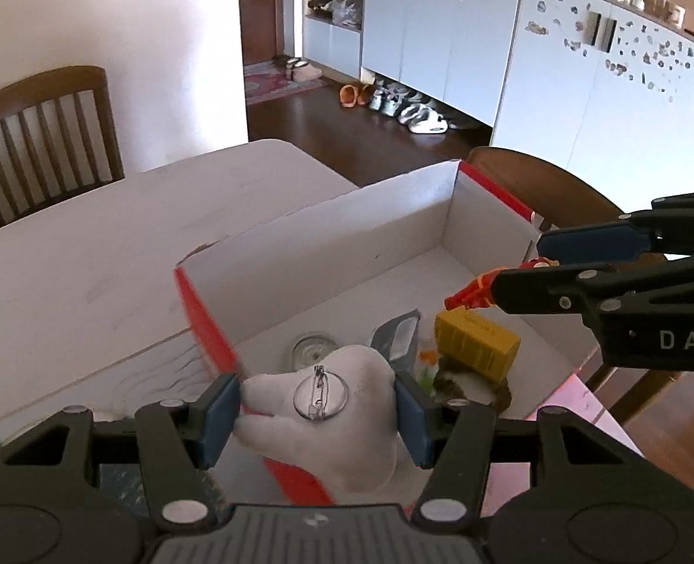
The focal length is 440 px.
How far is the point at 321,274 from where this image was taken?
391 mm

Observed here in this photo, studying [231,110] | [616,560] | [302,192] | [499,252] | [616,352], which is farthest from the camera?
[231,110]

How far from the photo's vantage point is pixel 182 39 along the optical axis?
1.069 metres

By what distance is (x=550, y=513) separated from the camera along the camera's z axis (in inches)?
2.23

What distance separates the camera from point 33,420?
298 mm

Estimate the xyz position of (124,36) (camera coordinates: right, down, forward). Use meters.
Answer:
(-0.591, -0.668, 0.952)

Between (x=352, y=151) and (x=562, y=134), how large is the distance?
103.0 cm

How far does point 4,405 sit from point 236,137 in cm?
126.9

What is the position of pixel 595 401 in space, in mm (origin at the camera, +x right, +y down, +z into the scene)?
(232, 110, 353)

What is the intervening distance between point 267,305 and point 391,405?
24.4 cm

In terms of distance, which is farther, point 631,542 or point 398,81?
point 398,81

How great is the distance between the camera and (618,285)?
0.124 metres

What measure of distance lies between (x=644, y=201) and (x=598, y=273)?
1865 millimetres

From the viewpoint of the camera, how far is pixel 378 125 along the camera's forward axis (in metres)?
2.362

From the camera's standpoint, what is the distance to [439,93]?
7.164ft

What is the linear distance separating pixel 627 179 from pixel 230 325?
1825 millimetres

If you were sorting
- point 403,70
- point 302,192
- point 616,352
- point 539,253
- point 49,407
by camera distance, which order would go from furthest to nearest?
point 403,70
point 302,192
point 49,407
point 539,253
point 616,352

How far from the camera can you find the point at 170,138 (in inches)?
49.27

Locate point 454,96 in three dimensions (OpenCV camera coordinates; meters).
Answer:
(0.570, -0.959, 2.111)

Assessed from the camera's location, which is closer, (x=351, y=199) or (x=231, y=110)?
(x=351, y=199)

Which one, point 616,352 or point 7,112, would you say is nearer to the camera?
point 616,352

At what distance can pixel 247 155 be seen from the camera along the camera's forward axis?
597mm

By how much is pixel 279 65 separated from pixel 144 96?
2.057m
